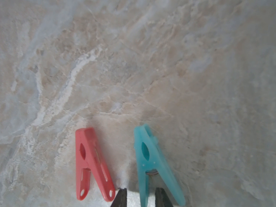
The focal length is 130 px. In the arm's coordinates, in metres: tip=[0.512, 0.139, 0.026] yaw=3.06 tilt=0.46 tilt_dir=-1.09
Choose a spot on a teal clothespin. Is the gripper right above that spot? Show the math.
Teal clothespin: at (151, 156)
Where the gripper would land: (141, 193)
Offset right in the image ≈ 0.009 m
Offset up in the image ≈ 0.030 m
Image right, in the arm's axes = (cos(yaw), sin(yaw)) = (cos(3.06), sin(3.06)) = (-0.997, 0.082)
Image up, in the arm's axes = (-sin(yaw), cos(yaw)) = (-0.082, -0.997)
Move = offset right × image right + offset up × image up = 0.009 × (-0.997, 0.082) + 0.030 × (-0.082, -0.997) = (-0.011, -0.029) m
Goal = tip + move = (0.512, 0.139) + (-0.011, -0.029) = (0.501, 0.110) m
Length of the move = √((-0.011)² + (-0.029)²) = 0.031 m
Lined up (within 0.02 m)? 0.031 ≥ 0.02, so no
